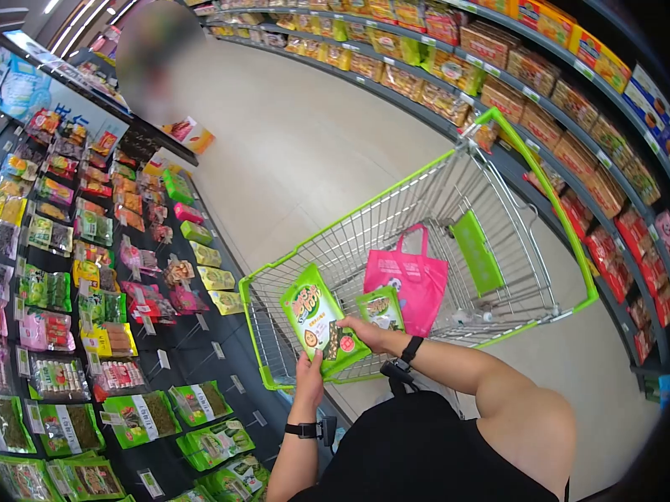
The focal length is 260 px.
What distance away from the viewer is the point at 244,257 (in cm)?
172.2

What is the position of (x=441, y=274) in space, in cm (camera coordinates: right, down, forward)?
(43.1, 9.8, 97.4)

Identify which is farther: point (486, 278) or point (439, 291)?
point (439, 291)

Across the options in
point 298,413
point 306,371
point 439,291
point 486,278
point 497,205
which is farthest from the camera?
point 439,291

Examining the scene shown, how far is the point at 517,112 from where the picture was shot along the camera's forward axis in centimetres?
86.7

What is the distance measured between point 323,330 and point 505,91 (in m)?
1.287

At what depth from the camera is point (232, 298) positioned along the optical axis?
57.02 inches

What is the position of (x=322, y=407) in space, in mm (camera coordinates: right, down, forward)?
(-48, 858, 1224)

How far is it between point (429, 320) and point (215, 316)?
1.280 m

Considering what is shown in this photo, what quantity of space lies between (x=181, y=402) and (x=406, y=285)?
3.167 feet

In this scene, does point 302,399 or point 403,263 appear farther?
point 403,263

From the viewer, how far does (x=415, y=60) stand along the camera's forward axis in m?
1.078

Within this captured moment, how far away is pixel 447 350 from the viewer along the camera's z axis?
43.7 cm

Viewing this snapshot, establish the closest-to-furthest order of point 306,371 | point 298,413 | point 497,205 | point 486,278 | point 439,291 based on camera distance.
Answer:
point 298,413
point 306,371
point 497,205
point 486,278
point 439,291

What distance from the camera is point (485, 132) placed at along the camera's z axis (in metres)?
1.159

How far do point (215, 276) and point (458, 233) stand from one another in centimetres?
135.0

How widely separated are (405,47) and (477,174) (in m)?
0.941

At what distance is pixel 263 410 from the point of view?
1.197 metres

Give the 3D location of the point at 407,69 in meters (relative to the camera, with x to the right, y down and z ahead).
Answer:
(0.476, -1.092, 1.233)

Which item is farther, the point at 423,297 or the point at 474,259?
the point at 423,297

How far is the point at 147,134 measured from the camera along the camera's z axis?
5.362 ft

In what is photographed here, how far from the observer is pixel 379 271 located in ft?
3.427

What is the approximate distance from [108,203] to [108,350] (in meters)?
1.082
